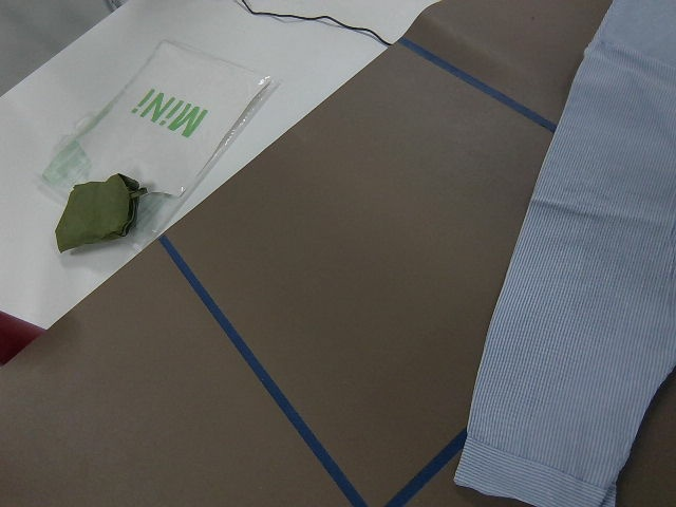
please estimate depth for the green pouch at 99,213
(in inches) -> approximately 28.7 in
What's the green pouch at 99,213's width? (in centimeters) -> approximately 12.4 cm
